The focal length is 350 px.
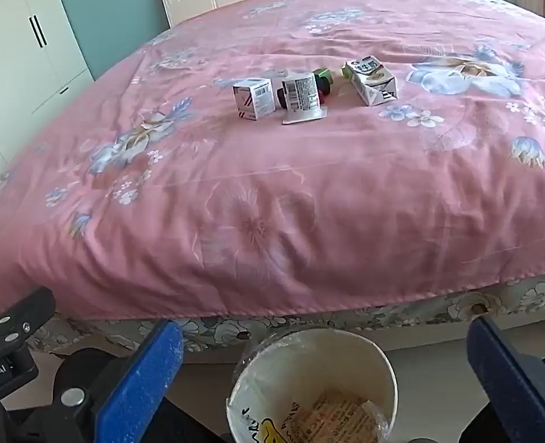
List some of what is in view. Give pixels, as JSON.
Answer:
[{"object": "clear bag", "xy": [311, 409]}]

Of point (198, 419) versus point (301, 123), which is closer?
point (301, 123)

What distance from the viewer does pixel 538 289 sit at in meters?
0.382

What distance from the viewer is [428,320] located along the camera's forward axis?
0.478 m

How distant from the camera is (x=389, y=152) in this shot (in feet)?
1.241

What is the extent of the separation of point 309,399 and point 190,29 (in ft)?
6.101

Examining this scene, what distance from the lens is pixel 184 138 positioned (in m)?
0.557

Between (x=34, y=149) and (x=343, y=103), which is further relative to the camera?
(x=34, y=149)

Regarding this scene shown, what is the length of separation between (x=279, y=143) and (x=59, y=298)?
425mm

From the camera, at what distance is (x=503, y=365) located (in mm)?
77

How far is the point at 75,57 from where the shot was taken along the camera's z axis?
2.316 metres

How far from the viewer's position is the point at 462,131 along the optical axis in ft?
1.224

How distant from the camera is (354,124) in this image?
0.437 metres

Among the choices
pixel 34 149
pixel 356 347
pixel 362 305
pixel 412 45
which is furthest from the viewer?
pixel 34 149

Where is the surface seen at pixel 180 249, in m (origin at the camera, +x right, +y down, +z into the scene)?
(-0.112, 0.033, 0.418)

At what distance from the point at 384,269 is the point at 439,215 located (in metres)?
0.088

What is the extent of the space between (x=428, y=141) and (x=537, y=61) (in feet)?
1.298

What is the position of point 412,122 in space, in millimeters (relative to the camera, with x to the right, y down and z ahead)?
(172, -126, 405)
